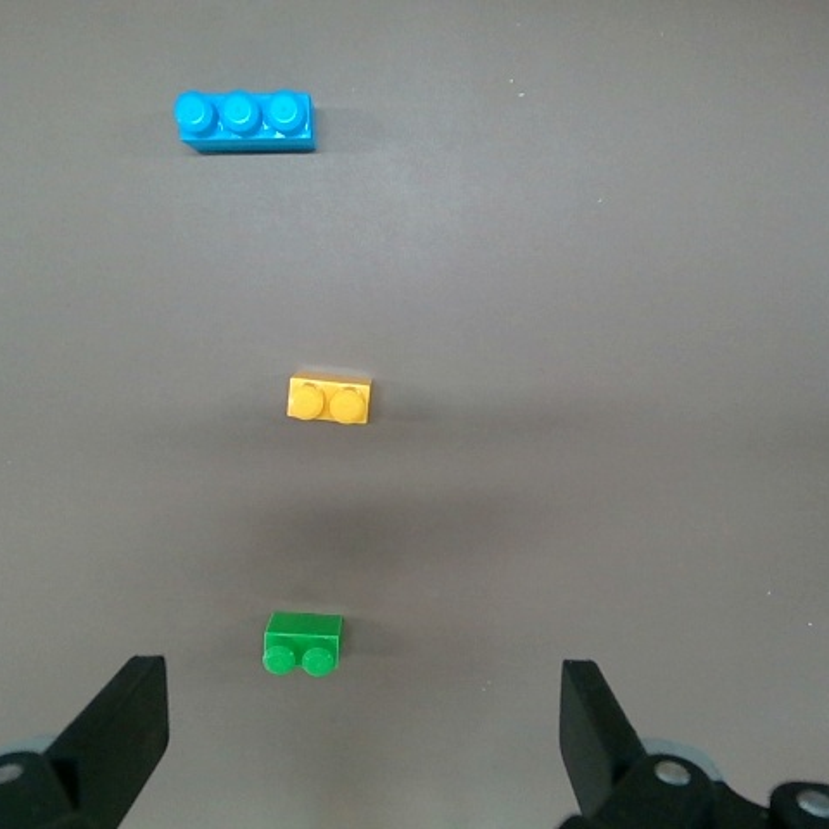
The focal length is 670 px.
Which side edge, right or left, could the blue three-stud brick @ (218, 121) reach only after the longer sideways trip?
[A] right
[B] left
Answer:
A
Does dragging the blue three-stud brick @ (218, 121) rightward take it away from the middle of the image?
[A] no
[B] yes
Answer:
A
